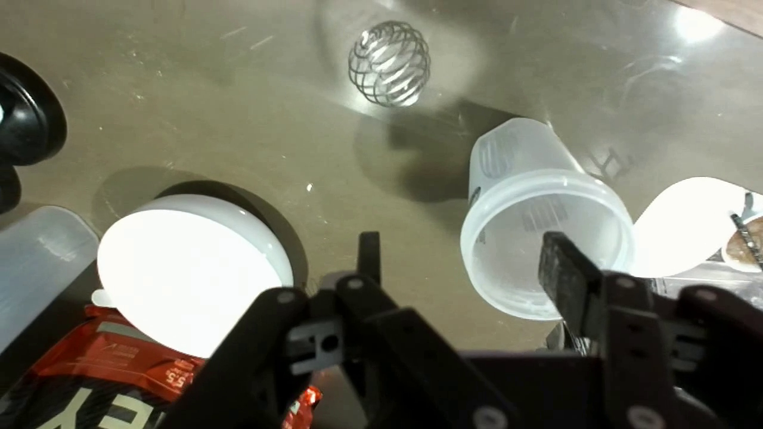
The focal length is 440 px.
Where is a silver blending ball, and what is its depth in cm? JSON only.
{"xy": [390, 61], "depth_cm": 32.3}
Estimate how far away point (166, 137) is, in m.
0.377
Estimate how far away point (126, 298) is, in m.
0.384
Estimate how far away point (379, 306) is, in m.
0.112
